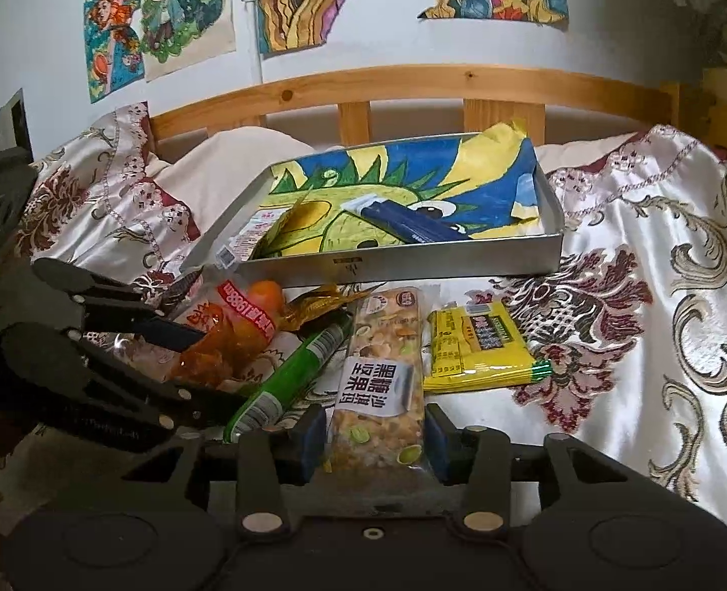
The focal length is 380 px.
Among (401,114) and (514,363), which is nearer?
(514,363)

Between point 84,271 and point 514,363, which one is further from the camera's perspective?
point 84,271

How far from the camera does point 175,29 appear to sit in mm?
565

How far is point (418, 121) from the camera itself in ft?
1.72

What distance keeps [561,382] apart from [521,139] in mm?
333

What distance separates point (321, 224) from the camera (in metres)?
0.41

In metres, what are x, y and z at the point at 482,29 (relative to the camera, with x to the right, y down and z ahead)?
(0.177, -0.417, 0.457)

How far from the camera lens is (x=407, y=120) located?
529mm

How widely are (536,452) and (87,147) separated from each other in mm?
684

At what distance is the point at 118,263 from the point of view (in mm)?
385

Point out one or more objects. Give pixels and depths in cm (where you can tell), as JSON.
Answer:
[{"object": "clear nut bar", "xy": [379, 373]}, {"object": "green sausage stick", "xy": [288, 379], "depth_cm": 19.1}, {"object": "blue packet", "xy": [409, 221], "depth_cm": 34.4}, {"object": "yellow packet", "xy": [474, 351], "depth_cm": 17.8}, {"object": "floral bedspread", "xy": [647, 328], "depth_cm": 16.1}, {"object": "wooden bed rail", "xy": [369, 83], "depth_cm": 49.4}]

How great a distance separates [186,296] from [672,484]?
0.36m

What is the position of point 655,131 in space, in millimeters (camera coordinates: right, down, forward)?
(297, -177, 275)

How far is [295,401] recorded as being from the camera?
19.0 centimetres

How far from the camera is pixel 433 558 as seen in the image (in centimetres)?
4.5

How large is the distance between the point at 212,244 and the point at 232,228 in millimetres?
43

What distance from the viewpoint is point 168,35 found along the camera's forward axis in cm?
57.5

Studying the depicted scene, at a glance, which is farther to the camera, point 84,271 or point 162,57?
point 162,57
